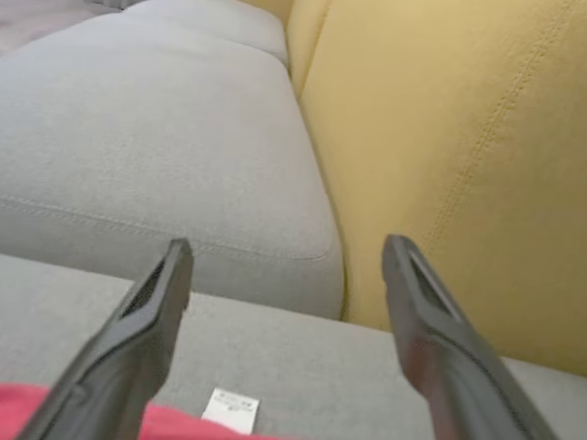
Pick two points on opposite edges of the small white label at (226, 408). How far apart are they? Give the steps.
Physical size ≈ 2.6 cm
Edge pixels: (208, 403), (255, 418)
Size in the image = √((255 − 208)² + (418 − 403)²) = 49 px
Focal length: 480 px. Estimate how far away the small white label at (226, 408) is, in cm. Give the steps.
Depth = focal length × physical size / size in the image = 480 × 2.6 / 49 = 25.5 cm
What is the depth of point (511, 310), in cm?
46.5
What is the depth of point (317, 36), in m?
1.456
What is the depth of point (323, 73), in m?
1.106
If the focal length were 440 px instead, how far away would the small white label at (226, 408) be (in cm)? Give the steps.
Depth = focal length × physical size / size in the image = 440 × 2.6 / 49 = 23.3 cm
